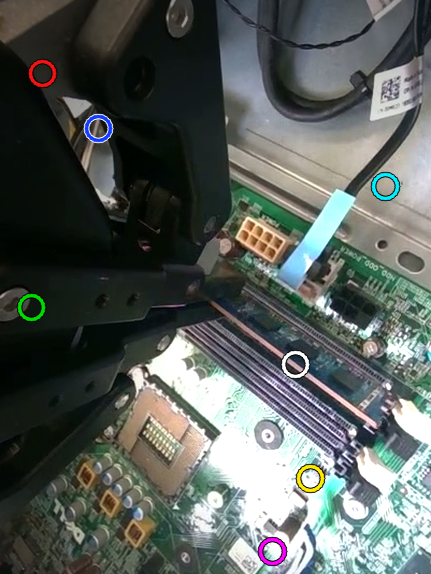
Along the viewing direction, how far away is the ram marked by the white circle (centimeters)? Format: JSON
{"value_cm": 15.1}
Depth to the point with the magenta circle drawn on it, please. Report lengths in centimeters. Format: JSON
{"value_cm": 17.4}
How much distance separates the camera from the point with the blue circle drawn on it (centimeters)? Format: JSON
{"value_cm": 22.0}
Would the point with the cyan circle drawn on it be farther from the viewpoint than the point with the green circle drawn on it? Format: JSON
{"value": true}
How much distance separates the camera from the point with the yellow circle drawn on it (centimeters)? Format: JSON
{"value_cm": 16.5}
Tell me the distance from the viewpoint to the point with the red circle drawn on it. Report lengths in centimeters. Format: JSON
{"value_cm": 6.2}
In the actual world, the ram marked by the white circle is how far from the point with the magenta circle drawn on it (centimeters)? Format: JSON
{"value_cm": 8.3}
